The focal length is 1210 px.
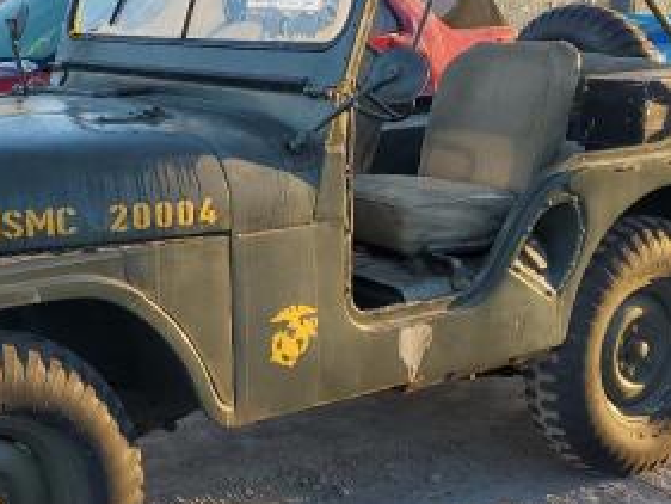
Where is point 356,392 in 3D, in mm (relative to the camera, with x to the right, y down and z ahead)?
(58, 394, 3409)

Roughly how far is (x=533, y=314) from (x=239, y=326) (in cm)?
114

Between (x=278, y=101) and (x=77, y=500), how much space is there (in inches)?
49.5

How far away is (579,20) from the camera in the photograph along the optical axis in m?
5.17

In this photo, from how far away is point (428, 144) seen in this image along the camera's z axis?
4638mm

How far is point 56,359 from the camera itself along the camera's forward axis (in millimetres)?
2838

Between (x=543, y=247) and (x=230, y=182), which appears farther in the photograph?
(x=543, y=247)

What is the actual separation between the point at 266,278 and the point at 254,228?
137 millimetres

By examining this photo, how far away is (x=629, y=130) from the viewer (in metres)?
4.30

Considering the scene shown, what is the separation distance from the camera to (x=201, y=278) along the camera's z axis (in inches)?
119

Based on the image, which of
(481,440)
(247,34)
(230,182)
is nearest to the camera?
(230,182)

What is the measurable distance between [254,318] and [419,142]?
201 cm

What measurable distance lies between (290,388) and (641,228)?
161cm

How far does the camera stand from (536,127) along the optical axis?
4.21 metres

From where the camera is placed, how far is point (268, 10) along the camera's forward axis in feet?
11.9

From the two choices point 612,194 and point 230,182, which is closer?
point 230,182

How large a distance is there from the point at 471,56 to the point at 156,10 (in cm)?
121

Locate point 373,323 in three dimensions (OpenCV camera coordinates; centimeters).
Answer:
(11, 20, 344)

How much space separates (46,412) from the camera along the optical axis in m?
2.79

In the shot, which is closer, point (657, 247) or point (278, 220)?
point (278, 220)

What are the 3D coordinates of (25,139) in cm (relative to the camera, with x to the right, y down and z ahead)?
(-77, -28, 295)

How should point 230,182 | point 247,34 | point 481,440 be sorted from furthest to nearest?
point 481,440, point 247,34, point 230,182

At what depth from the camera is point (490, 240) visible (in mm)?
4009
